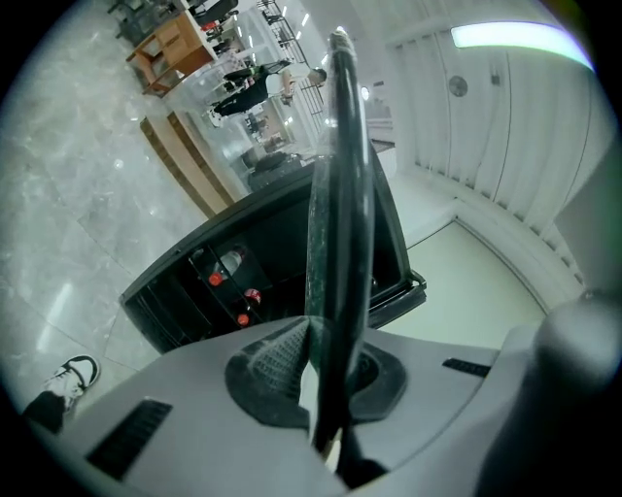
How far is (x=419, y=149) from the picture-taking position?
1916 mm

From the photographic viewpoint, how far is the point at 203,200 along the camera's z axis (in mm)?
1166

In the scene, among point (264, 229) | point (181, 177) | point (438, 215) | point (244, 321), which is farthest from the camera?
point (438, 215)

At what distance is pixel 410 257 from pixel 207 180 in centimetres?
240.7

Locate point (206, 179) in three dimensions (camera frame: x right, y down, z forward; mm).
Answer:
(-1126, -723, 1318)

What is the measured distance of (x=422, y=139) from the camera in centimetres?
173.9

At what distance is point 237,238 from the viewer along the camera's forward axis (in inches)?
23.02

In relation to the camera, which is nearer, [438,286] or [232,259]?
[232,259]

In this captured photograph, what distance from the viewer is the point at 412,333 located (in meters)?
1.02

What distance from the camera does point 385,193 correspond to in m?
0.29

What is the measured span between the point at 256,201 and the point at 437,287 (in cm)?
169.7

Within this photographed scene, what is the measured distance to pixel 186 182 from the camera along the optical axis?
3.379 ft

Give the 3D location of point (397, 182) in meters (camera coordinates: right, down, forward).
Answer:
(1.447, -1.051, 2.142)

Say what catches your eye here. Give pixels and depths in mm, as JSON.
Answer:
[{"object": "shelf", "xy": [277, 233], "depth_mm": 606}]

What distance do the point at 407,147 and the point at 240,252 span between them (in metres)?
2.98

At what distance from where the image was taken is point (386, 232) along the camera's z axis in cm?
32.7

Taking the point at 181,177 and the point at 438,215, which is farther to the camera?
the point at 438,215

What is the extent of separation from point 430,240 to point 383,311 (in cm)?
176.3
